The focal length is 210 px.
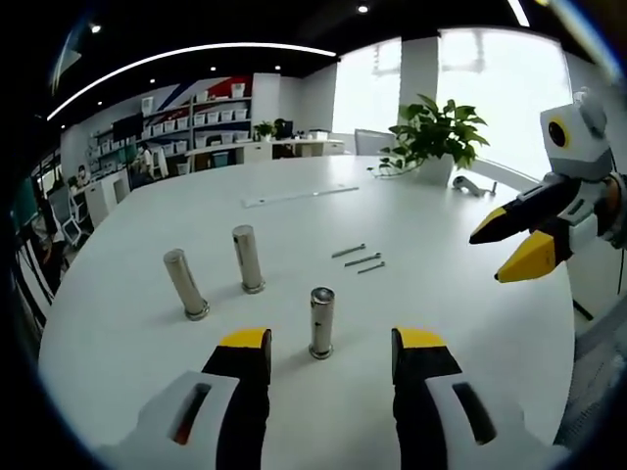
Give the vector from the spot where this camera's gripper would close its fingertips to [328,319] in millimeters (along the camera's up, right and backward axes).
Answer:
(11, -2, -2)

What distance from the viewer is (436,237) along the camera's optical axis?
1.048ft

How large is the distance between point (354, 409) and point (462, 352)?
106 mm

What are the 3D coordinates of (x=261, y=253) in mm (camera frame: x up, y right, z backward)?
(-17, -84, -257)

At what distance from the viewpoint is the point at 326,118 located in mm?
4174

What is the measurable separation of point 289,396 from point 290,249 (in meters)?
0.186

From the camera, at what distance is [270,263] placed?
0.239m

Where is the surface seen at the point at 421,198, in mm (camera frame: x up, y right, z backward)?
(113, 259, -515)

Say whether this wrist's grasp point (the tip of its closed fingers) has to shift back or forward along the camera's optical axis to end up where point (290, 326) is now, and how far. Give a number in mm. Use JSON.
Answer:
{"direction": "forward", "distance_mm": 48}

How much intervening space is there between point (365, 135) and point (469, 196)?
3.794 ft

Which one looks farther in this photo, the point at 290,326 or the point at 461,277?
the point at 461,277

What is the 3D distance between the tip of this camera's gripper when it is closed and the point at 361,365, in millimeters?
45

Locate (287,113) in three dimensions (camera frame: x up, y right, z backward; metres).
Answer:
(3.443, -1.057, -4.812)

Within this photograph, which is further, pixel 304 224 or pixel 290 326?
pixel 304 224

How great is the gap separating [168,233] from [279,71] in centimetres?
602.1

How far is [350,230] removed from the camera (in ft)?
1.058

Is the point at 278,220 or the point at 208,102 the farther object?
the point at 208,102

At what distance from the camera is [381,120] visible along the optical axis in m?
2.961

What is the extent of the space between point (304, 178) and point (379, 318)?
1.711ft

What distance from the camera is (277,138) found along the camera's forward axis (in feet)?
10.527

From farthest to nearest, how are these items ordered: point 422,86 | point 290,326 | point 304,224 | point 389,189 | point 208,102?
point 208,102, point 422,86, point 389,189, point 304,224, point 290,326

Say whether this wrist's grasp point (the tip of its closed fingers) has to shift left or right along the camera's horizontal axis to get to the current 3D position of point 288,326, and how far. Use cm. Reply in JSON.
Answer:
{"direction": "left", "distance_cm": 3.6}

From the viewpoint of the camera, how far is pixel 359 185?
22.50 inches

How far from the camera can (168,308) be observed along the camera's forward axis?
156mm

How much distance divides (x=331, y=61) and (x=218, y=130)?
3.083 metres

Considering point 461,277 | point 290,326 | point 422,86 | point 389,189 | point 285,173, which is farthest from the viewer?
point 422,86

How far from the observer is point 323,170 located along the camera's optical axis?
0.741 meters
